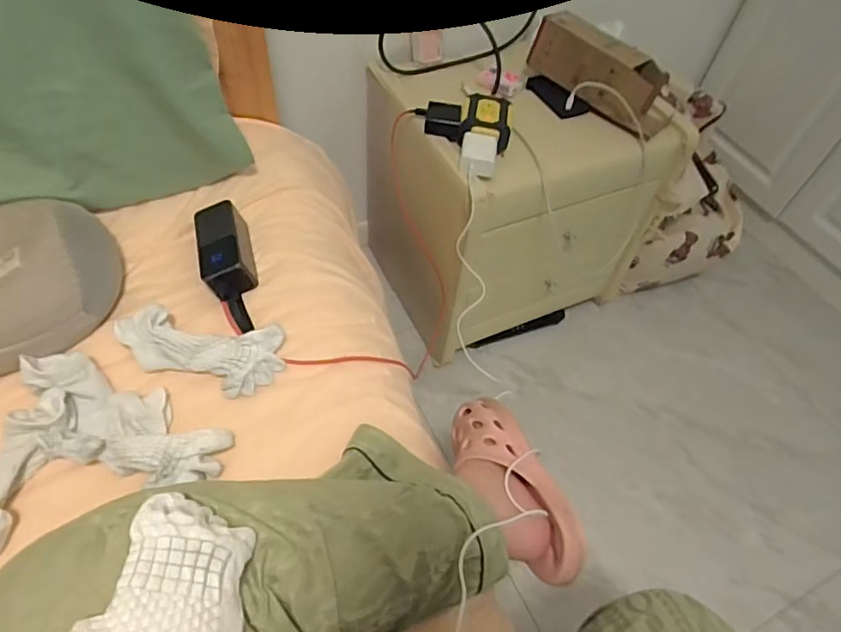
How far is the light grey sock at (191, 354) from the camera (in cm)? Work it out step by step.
Edge pixels: (116, 337), (284, 365)
Real size ~ 19.1 cm
Apparent size = sqrt((284 - 116)**2 + (365 - 337)**2) = 170 px
Focal length ~ 540 px
Depth = focal length * real size / apparent size = 540 * 19.1 / 170 = 60.7 cm
